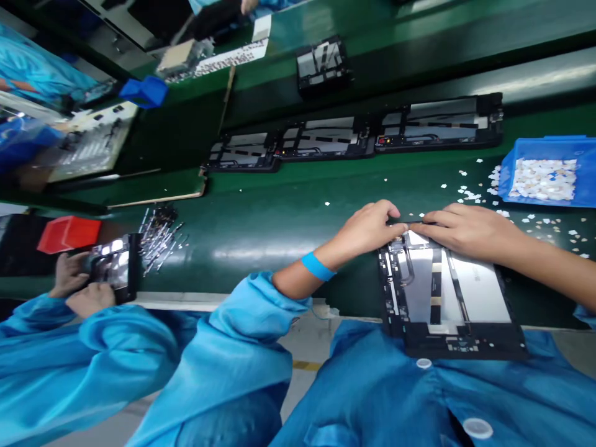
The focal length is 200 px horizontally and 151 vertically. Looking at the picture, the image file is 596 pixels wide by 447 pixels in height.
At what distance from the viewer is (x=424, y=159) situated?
0.37 m

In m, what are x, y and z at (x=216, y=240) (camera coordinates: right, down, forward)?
(-0.197, 0.059, 0.578)

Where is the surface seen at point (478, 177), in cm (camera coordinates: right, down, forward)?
(34.0, -11.6, 30.2)

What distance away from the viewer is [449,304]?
0.24 meters

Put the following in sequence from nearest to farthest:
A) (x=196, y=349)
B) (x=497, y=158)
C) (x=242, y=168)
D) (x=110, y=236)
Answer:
(x=196, y=349), (x=497, y=158), (x=242, y=168), (x=110, y=236)

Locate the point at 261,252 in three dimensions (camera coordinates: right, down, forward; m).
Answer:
(-0.077, 0.088, 0.495)

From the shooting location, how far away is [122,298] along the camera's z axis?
0.66 meters

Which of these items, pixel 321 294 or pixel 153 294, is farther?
pixel 153 294

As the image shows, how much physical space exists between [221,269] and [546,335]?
696 mm

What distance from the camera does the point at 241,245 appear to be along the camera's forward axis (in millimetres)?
531

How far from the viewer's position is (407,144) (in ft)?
1.23

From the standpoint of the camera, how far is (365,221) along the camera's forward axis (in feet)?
0.87

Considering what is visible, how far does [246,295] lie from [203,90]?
952 millimetres

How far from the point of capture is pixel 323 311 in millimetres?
383

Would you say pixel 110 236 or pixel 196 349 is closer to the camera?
pixel 196 349

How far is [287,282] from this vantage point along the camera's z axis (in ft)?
0.89

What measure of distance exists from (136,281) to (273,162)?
58.6cm

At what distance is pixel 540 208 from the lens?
244 millimetres

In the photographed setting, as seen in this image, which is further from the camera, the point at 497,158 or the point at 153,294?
the point at 153,294

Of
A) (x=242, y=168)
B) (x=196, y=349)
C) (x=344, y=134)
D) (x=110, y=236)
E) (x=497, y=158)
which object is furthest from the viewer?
(x=110, y=236)

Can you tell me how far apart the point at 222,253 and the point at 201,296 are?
142mm

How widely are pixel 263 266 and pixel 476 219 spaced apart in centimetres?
43.3

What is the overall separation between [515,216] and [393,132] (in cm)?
32.9
